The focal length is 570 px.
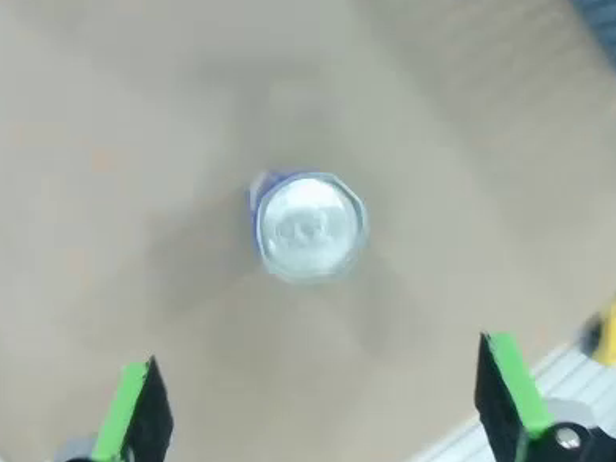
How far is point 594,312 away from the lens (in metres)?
0.437

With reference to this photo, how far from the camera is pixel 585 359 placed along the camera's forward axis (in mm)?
600

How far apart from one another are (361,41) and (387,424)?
0.286 m

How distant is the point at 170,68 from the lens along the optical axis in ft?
1.191

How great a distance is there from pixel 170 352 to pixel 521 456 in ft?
1.067

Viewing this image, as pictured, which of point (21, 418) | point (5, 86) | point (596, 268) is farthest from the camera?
point (596, 268)

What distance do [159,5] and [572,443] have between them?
1.165 feet

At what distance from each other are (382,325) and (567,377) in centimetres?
32.4

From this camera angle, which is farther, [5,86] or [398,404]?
[398,404]

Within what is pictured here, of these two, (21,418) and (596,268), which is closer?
(21,418)

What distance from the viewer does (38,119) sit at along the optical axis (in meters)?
0.356

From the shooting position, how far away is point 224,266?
1.277 ft

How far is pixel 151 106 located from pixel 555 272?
0.328 meters

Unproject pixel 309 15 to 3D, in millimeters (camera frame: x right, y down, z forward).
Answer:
(1, -146, 369)

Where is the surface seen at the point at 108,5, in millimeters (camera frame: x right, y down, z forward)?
(-135, -151, 350)

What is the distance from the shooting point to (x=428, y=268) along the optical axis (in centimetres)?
41.0

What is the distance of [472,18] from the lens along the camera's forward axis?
1.259 feet

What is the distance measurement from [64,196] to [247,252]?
133mm

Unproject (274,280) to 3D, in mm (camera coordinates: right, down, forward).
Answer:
(-23, 35, 396)

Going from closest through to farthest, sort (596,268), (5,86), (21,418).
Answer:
1. (5,86)
2. (21,418)
3. (596,268)

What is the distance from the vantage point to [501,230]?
0.413 metres

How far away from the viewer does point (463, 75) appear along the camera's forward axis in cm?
39.0

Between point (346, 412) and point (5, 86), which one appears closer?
point (5, 86)
